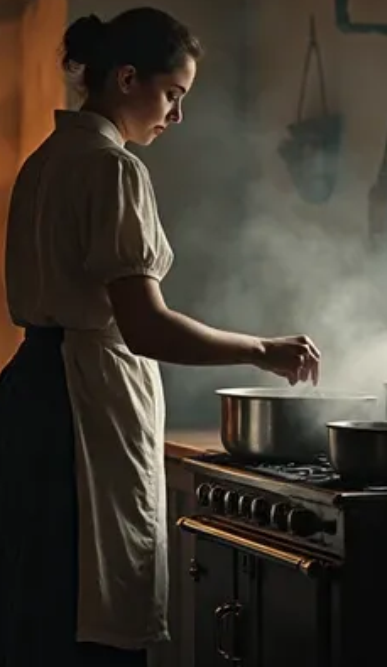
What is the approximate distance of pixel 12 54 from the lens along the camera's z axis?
576 centimetres

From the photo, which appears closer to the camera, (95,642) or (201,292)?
(95,642)

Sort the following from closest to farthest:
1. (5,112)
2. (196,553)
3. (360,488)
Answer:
(360,488) → (196,553) → (5,112)

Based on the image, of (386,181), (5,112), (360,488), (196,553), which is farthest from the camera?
(5,112)

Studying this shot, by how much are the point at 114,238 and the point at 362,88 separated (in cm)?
160

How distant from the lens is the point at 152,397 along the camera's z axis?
3.74 meters

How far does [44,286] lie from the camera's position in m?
3.63

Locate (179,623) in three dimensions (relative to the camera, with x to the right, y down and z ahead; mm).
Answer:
(-31, 657, 4558)

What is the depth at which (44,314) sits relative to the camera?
3653 mm

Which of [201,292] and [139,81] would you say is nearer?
[139,81]

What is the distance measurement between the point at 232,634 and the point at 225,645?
4 centimetres

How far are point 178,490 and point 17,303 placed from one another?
102cm

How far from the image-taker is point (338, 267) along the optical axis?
201 inches

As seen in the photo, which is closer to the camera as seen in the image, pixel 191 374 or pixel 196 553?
pixel 196 553

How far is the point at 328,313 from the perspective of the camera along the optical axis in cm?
514

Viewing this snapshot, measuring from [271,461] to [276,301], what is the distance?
1.64m

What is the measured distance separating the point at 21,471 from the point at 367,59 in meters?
1.74

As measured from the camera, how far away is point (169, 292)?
5.40 meters

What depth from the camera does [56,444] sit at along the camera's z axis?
3639 millimetres

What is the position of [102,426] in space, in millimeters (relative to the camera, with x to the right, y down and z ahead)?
(-164, 167, 3632)

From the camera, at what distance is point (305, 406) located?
3730 mm

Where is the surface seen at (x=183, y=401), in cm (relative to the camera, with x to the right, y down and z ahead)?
(-3, 18, 533)

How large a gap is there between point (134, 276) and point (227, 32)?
6.96 ft
